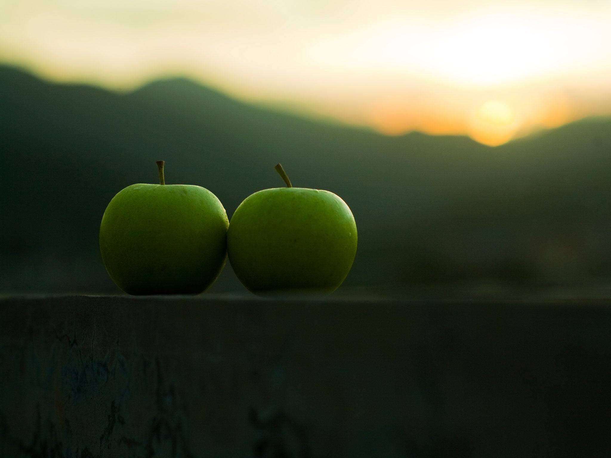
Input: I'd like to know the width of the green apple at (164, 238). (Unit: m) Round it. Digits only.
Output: 0.07
